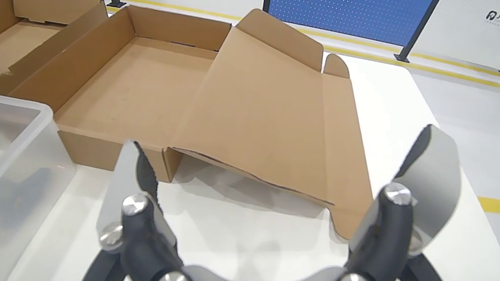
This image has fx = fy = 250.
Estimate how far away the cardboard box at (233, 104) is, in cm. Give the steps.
Actual size ≈ 48.1 cm
Opposite edges: (57, 55), (361, 140)
Size in pixels = sqrt((361 - 57)^2 + (140 - 55)^2) = 316 px
Depth = focal length * actual size / size in pixels = 250 * 48.1 / 316 = 38.1 cm
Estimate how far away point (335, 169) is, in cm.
35.1
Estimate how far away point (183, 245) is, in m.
0.256
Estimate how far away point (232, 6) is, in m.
2.378
